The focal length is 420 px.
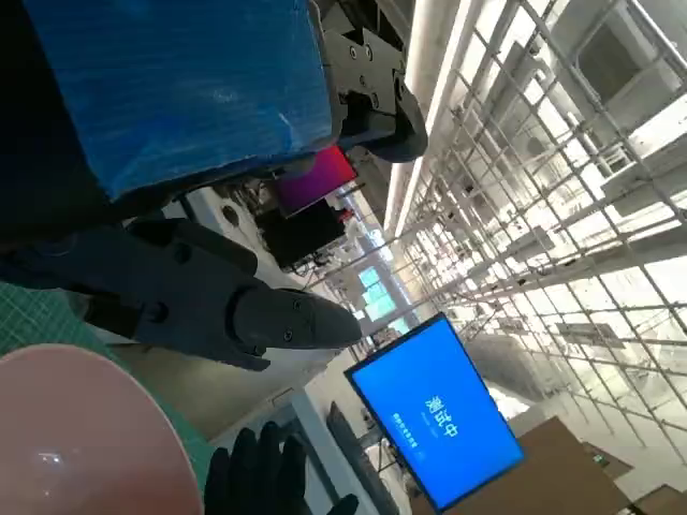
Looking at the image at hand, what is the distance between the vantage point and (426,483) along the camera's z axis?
1.096m

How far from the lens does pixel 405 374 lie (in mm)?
1113

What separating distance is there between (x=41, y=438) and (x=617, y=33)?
333.1cm

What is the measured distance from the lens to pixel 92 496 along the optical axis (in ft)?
1.038

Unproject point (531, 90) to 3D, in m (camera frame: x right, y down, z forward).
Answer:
(1.630, -1.457, 3.587)

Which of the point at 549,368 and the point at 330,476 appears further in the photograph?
the point at 549,368

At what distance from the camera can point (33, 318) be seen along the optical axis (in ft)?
1.308

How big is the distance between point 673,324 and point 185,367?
3880 millimetres

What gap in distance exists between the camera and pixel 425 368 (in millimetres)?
1119

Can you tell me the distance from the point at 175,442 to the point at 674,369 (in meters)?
4.727

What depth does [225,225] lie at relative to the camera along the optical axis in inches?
48.80

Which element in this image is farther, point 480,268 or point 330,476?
point 480,268

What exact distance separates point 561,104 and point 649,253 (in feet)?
4.440

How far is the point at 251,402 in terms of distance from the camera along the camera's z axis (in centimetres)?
229.2

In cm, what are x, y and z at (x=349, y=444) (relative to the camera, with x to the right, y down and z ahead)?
(1.9, 46.8, 106.4)

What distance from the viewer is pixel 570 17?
109.73 inches

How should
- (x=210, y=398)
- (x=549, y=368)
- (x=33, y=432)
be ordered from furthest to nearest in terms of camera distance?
1. (x=549, y=368)
2. (x=210, y=398)
3. (x=33, y=432)

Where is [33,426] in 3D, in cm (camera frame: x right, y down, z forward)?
(-21.0, 11.3, 28.4)

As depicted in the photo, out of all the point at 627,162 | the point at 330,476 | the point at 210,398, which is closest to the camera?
the point at 330,476

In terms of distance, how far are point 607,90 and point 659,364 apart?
8.702ft

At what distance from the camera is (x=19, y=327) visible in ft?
1.233

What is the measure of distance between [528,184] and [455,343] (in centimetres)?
378.8
